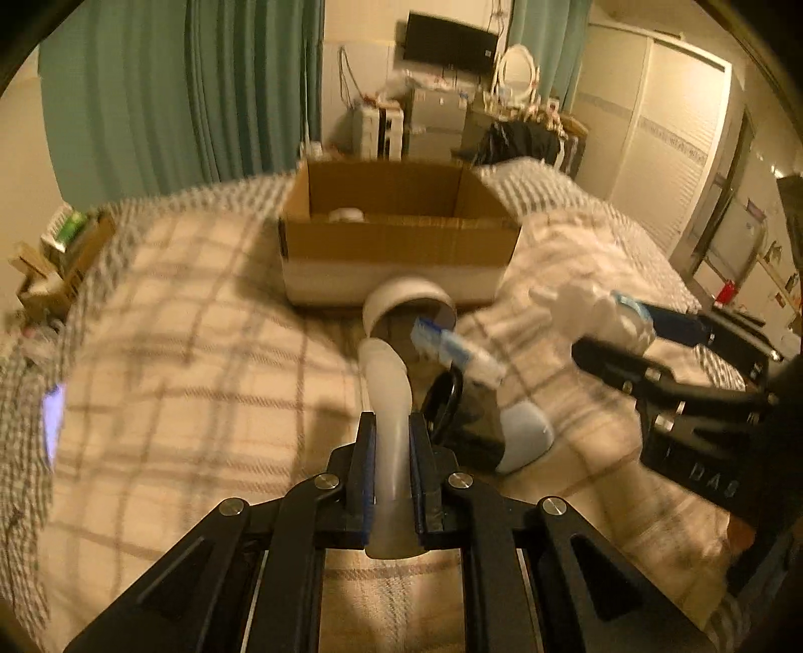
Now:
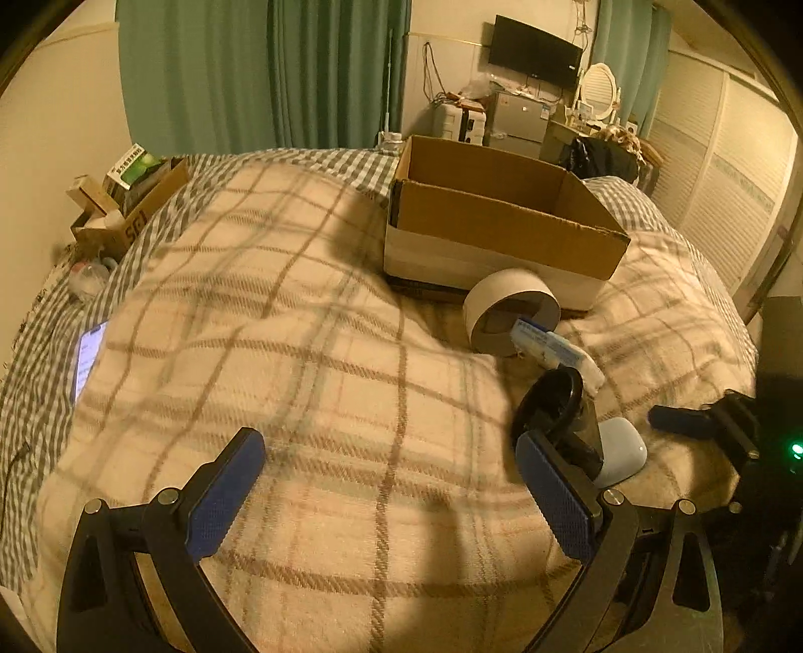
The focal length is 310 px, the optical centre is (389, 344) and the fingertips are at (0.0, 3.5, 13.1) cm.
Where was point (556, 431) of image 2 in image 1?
[443, 431]
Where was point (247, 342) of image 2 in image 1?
[173, 391]
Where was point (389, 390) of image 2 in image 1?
[289, 413]
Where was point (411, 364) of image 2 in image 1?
[307, 387]
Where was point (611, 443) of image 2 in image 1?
[513, 430]
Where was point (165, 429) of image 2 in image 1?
[123, 473]
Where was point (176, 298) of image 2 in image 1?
[115, 358]
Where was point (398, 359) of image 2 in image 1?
[296, 385]
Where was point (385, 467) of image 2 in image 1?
[288, 479]
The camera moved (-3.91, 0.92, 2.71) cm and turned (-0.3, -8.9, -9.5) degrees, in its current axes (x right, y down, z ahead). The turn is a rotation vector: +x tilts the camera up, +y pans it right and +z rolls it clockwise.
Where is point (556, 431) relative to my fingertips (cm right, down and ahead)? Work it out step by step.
Same point in image 1: (443, 431)
Lens distortion: too large to triangulate
Depth by eye ≈ 14.2 cm
Right of the camera ≈ 8.8 cm
Down from the camera ≈ 4.6 cm
Offset = (right, down, depth) - fingertips = (8.8, 4.6, 14.2) - (0.0, 3.5, 13.1) = (8.8, 1.1, 1.1) cm
Would closing now pinch that exact spot? no
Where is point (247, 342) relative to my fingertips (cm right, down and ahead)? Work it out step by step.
Same point in image 1: (173, 391)
Lens distortion: too large to triangulate
Depth by eye ≈ 15.4 cm
Right of the camera ≈ -7.7 cm
Down from the camera ≈ -0.1 cm
Offset = (right, down, depth) - fingertips = (-7.7, -0.1, 15.4) - (0.0, 3.5, 13.1) = (-7.7, -3.6, 2.3) cm
Would closing now pinch that exact spot? no
